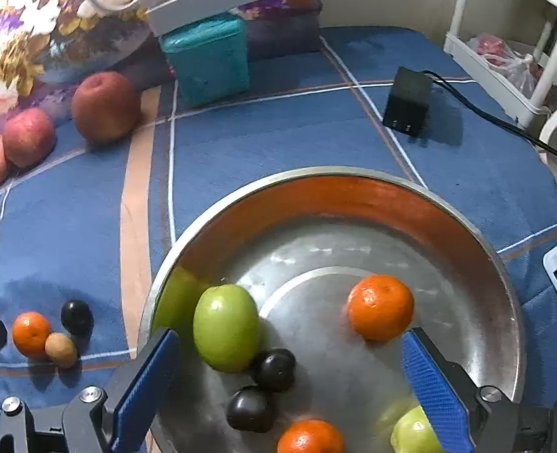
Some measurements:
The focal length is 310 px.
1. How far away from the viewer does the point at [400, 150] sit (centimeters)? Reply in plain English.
The distance between the lens and the point at [400, 150] is 25.9 centimeters.
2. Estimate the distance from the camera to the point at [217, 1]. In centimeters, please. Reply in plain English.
In camera coordinates, the point at [217, 1] has a depth of 23.0 centimeters.
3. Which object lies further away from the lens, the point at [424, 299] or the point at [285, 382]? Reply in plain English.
From the camera's viewpoint, the farther of the point at [424, 299] and the point at [285, 382] is the point at [424, 299].
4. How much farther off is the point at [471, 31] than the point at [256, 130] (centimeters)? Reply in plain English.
The distance from the camera to the point at [471, 31] exceeds that to the point at [256, 130] by 10.8 centimeters.
